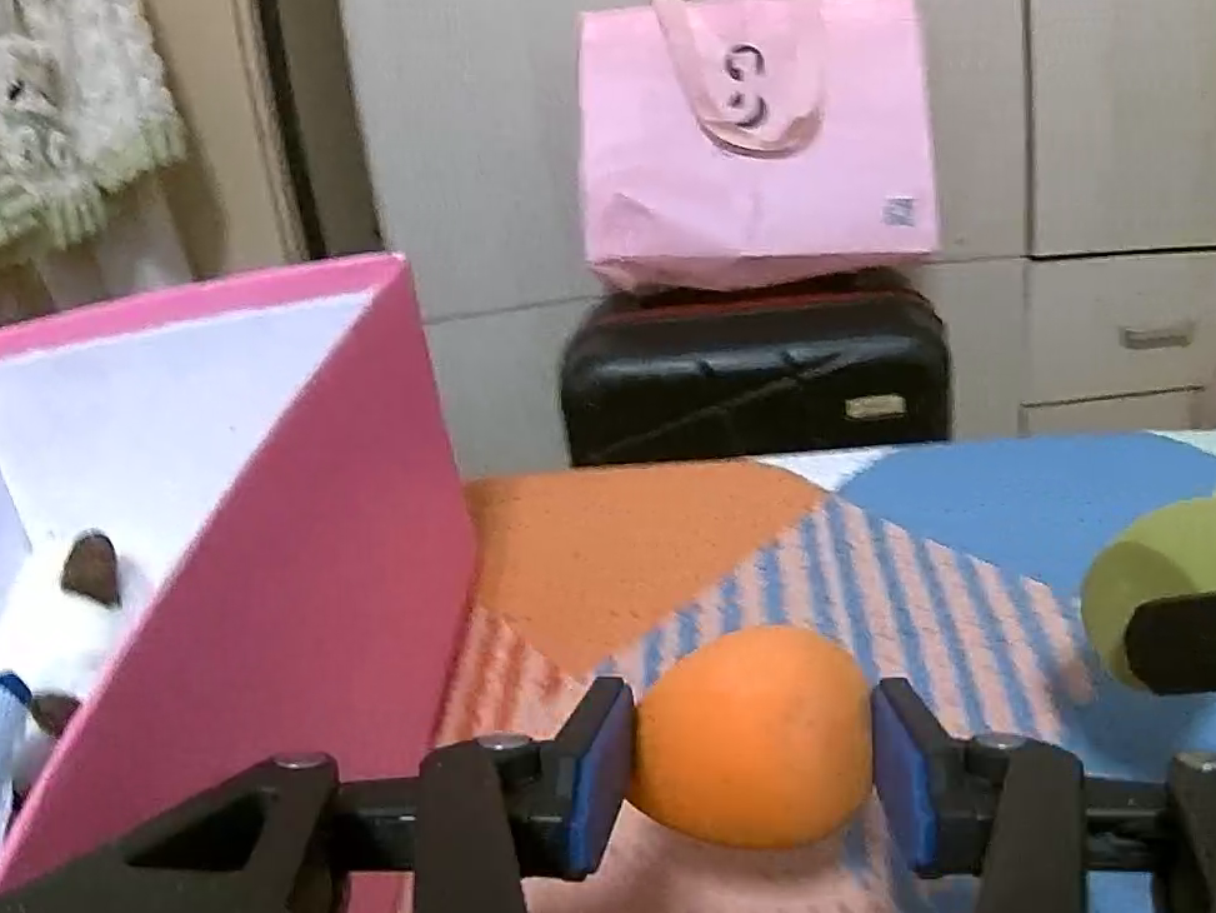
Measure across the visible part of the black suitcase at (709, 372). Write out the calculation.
Physical size ≈ 33.8 cm
Edges: (561, 385), (948, 353)
Size in the image = sqrt((948 - 561)^2 + (385 - 353)^2) = 388 px
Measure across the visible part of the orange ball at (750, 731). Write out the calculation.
Physical size ≈ 3.6 cm
Edges: (750, 628), (750, 848)
Size in the image = 848 - 628 = 220 px
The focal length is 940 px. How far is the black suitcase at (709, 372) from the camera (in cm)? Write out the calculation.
Distance from the camera = focal length * physical size / size in the image = 940 * 33.8 / 388 = 81.9 cm
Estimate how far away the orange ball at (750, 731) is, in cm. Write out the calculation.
Distance from the camera = focal length * physical size / size in the image = 940 * 3.6 / 220 = 15.4 cm
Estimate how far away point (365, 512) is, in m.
0.21
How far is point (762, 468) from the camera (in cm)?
35.0
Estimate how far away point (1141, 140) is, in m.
0.92
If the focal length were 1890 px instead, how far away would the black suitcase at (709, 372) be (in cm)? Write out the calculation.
Distance from the camera = focal length * physical size / size in the image = 1890 * 33.8 / 388 = 164.6 cm
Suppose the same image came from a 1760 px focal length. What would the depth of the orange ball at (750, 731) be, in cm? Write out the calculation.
Distance from the camera = focal length * physical size / size in the image = 1760 * 3.6 / 220 = 28.8 cm
